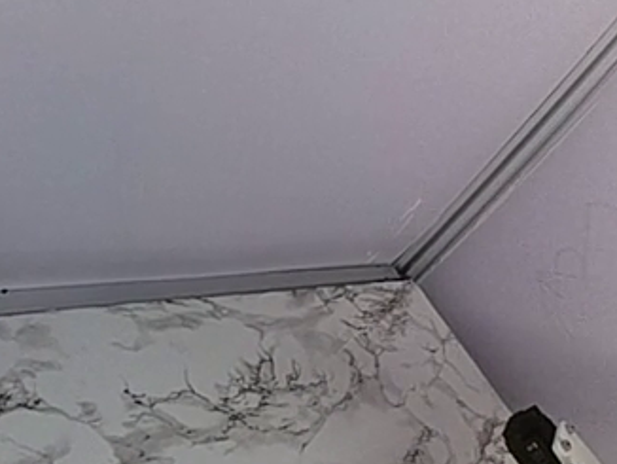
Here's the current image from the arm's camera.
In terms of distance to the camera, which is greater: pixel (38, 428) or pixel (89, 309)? pixel (89, 309)
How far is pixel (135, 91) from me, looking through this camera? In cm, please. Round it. 37 cm
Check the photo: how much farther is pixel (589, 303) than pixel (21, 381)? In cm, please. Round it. 35 cm
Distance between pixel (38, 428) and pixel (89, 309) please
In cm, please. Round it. 11 cm
